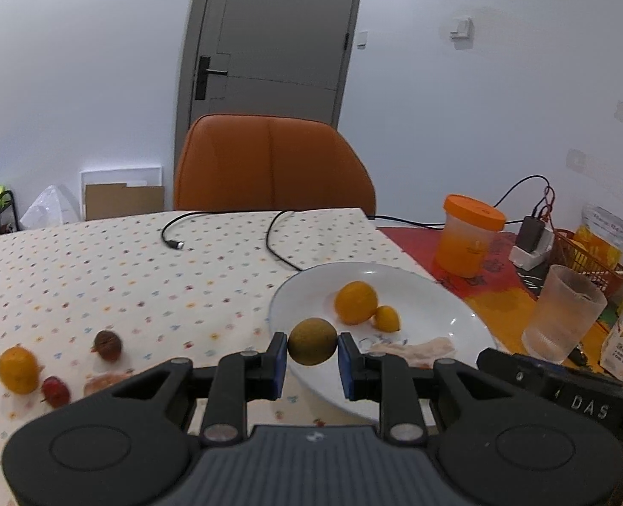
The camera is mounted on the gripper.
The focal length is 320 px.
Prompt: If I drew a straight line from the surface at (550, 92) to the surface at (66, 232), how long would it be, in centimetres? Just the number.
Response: 112.2

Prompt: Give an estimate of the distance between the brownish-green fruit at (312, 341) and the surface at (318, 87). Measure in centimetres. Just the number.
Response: 173.3

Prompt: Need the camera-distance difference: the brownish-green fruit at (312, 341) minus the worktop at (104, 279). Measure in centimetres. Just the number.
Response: -16.7

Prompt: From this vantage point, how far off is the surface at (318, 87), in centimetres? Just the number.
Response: 158.4

